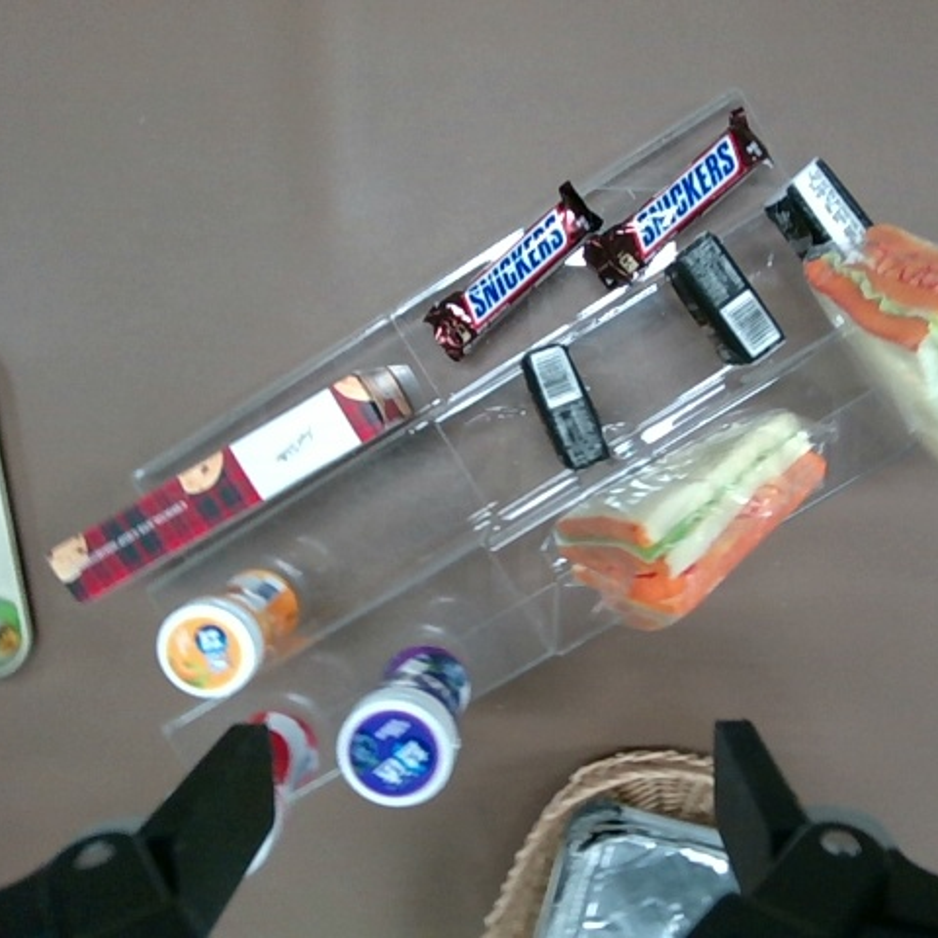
lateral correction for the sandwich at pixel (653, 542): right
remaining stroke from the fingertips to the sandwich at pixel (653, 542): 161 mm
